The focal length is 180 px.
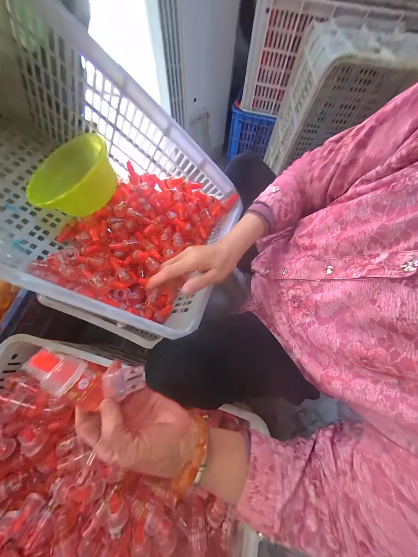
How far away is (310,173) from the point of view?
0.296 meters

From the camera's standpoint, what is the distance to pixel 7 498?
33.4 centimetres

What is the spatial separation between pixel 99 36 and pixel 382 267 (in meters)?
1.492

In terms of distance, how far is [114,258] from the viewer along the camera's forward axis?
466mm

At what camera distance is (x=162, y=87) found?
87.5 cm

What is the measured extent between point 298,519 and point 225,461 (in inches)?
3.47

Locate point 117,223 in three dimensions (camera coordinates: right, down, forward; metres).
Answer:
(-0.246, -0.148, 0.481)

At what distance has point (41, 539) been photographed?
31.2 cm

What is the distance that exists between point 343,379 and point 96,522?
0.466 metres

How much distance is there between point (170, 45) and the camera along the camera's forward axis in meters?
0.685

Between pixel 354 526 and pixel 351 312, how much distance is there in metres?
0.212

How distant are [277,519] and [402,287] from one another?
257 mm

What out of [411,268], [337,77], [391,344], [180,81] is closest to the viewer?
[411,268]

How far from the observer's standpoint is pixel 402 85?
2.123ft

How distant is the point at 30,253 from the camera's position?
0.456m

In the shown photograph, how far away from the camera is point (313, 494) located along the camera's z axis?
0.201m

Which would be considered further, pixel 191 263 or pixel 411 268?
pixel 191 263

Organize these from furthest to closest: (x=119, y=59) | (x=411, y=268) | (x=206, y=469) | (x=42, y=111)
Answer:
(x=119, y=59)
(x=42, y=111)
(x=206, y=469)
(x=411, y=268)

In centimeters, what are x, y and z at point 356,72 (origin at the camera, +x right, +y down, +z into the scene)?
(51.7, -72.3, 62.6)

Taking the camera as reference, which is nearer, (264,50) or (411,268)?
(411,268)

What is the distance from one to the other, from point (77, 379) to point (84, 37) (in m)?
0.558

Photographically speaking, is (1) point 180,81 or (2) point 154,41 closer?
(2) point 154,41

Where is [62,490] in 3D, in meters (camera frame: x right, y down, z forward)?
(-0.262, 0.381, 0.320)
